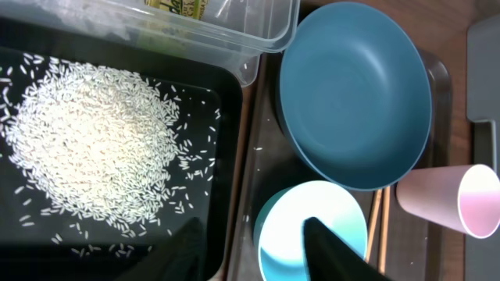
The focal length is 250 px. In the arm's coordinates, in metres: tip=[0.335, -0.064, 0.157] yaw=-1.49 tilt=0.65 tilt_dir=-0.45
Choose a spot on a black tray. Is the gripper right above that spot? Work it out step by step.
Black tray: at (30, 253)
Going straight down, the gripper lands at: (189, 189)
Error right in the picture ~ -0.124 m
Error up in the picture ~ -0.049 m
Picture right, in the arm's axes = (cos(yaw), sin(yaw)) = (cos(-1.49), sin(-1.49)) = (0.081, -0.997)
Picture up, in the arm's axes = (-sin(yaw), cos(yaw)) = (0.997, 0.081)
Move = error right * picture right + error up * picture up = -0.124 * (0.081, -0.997) + (-0.049) * (0.997, 0.081) = (-0.059, 0.120) m
New position = tip + move = (0.335, -0.064) + (-0.059, 0.120) = (0.276, 0.056) m
Length of the move = sqrt((-0.059)**2 + 0.120**2) = 0.134 m
Lined up (within 0.02 m)? 0.134 >= 0.02, so no
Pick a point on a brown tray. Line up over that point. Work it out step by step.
Brown tray: at (275, 168)
Going straight down, the gripper lands at: (189, 189)
Error right in the picture ~ 0.092 m
Error up in the picture ~ 0.021 m
Picture right, in the arm's axes = (cos(yaw), sin(yaw)) = (cos(-1.49), sin(-1.49)) = (0.081, -0.997)
Picture up, in the arm's axes = (-sin(yaw), cos(yaw)) = (0.997, 0.081)
Move = error right * picture right + error up * picture up = 0.092 * (0.081, -0.997) + 0.021 * (0.997, 0.081) = (0.028, -0.090) m
New position = tip + move = (0.335, -0.064) + (0.028, -0.090) = (0.363, -0.154) m
Length of the move = sqrt(0.028**2 + (-0.090)**2) = 0.094 m
Already lined up (within 0.02 m)? 0.094 >= 0.02, so no
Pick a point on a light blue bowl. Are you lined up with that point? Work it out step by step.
Light blue bowl: at (318, 199)
Going straight down, the gripper lands at: (189, 189)
Error right in the picture ~ 0.135 m
Error up in the picture ~ -0.012 m
Picture right, in the arm's axes = (cos(yaw), sin(yaw)) = (cos(-1.49), sin(-1.49)) = (0.081, -0.997)
Picture up, in the arm's axes = (-sin(yaw), cos(yaw)) = (0.997, 0.081)
Move = error right * picture right + error up * picture up = 0.135 * (0.081, -0.997) + (-0.012) * (0.997, 0.081) = (-0.001, -0.136) m
New position = tip + move = (0.335, -0.064) + (-0.001, -0.136) = (0.334, -0.200) m
Length of the move = sqrt((-0.001)**2 + (-0.136)**2) = 0.136 m
Lined up (within 0.02 m)? 0.136 >= 0.02, so no
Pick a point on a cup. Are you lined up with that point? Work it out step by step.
Cup: at (447, 194)
Going straight down, the gripper lands at: (189, 189)
Error right in the picture ~ 0.258 m
Error up in the picture ~ -0.006 m
Picture right, in the arm's axes = (cos(yaw), sin(yaw)) = (cos(-1.49), sin(-1.49)) = (0.081, -0.997)
Picture up, in the arm's axes = (-sin(yaw), cos(yaw)) = (0.997, 0.081)
Move = error right * picture right + error up * picture up = 0.258 * (0.081, -0.997) + (-0.006) * (0.997, 0.081) = (0.015, -0.258) m
New position = tip + move = (0.335, -0.064) + (0.015, -0.258) = (0.350, -0.322) m
Length of the move = sqrt(0.015**2 + (-0.258)**2) = 0.258 m
Lined up (within 0.02 m)? 0.258 >= 0.02, so no
